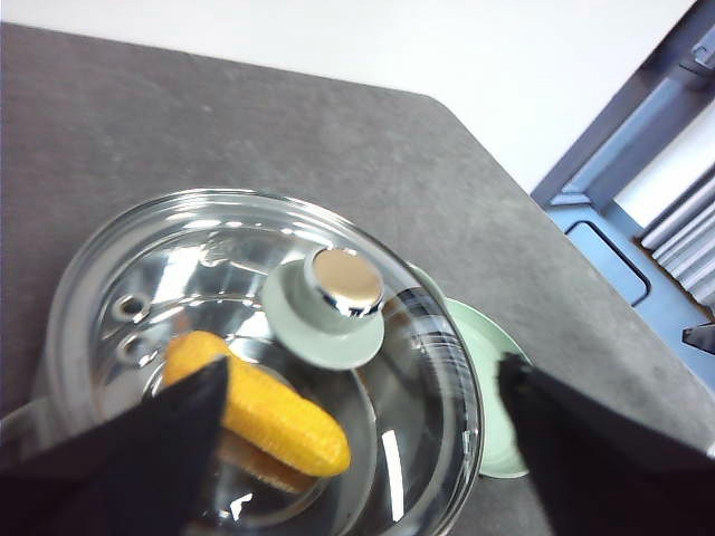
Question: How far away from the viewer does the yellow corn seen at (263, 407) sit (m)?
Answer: Maybe 0.298 m.

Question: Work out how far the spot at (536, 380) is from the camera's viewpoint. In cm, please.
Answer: Around 11.2 cm.

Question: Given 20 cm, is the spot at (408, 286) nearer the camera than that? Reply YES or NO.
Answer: NO

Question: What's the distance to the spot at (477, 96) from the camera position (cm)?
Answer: Close to 115.3 cm.

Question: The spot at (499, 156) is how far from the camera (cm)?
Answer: The depth is 140.0 cm.

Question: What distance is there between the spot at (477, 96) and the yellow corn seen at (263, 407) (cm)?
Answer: Close to 102.6 cm.

